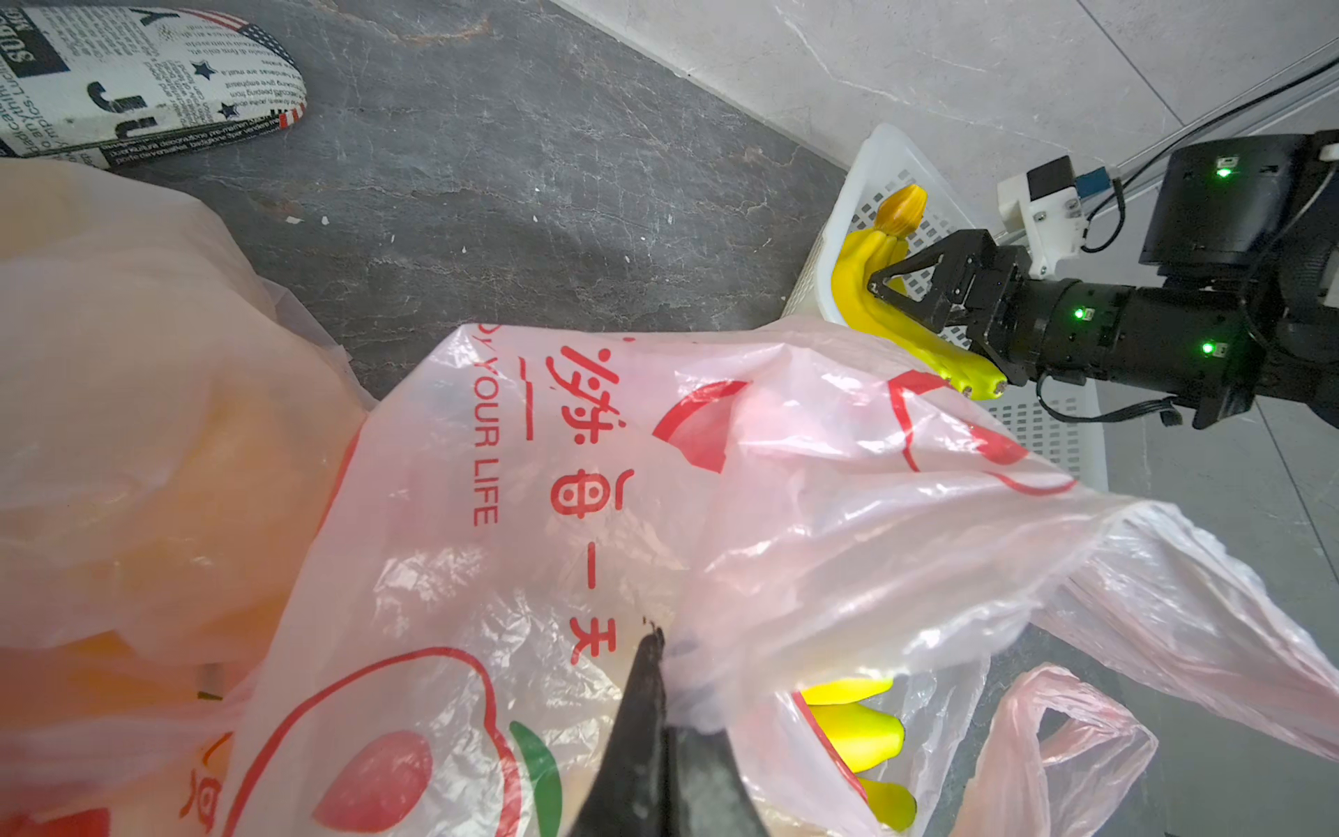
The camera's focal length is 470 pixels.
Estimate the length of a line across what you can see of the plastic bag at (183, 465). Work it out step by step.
True span ~ 16.5 cm
Opposite edges: (183, 194), (183, 757)
Span in pixels = 757 - 194 = 563 px
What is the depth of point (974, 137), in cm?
59.3
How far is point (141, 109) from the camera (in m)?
0.21
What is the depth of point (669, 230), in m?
0.40
